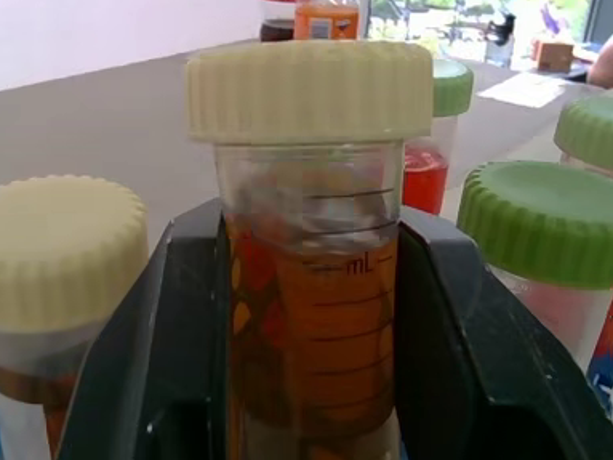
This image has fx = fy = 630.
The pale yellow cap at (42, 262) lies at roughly 10 cm from the camera.
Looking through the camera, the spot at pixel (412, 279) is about 9 cm away.
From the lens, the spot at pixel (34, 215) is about 11 cm away.
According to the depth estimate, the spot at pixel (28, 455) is 12 cm from the camera.
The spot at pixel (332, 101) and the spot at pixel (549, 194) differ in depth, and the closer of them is the spot at pixel (332, 101).
